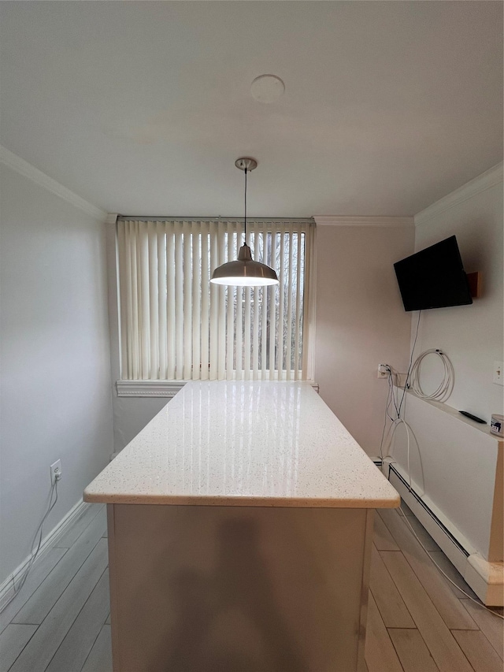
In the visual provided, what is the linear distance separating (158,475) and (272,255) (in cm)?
213

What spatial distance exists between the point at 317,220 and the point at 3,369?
8.33 ft

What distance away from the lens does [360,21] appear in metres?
0.82

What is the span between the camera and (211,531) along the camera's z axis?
3.01 ft

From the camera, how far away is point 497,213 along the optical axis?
5.44 ft

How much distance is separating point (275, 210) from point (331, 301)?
968 mm

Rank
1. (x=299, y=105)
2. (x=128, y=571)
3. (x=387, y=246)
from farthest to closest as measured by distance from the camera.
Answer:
(x=387, y=246)
(x=299, y=105)
(x=128, y=571)

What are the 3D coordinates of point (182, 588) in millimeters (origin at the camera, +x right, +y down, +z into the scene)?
(-236, 853, 924)

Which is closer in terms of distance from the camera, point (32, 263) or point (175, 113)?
point (175, 113)

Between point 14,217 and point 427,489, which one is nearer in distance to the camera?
point 14,217

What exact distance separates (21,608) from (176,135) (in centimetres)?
258

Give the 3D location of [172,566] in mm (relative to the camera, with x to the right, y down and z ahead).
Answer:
(-269, 775, 919)

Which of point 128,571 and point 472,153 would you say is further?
point 472,153

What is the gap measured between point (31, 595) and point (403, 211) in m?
3.66

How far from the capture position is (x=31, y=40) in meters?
0.88

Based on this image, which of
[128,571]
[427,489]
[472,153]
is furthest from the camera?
[427,489]

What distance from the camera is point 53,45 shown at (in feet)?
2.95

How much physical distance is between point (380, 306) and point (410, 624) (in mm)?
2139

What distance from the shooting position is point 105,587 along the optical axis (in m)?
1.55

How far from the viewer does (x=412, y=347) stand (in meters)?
2.54

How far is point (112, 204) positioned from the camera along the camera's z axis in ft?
7.59

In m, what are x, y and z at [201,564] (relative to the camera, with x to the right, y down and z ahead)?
(-0.17, 0.77, 0.92)

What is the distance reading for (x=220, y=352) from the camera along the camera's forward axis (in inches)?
104
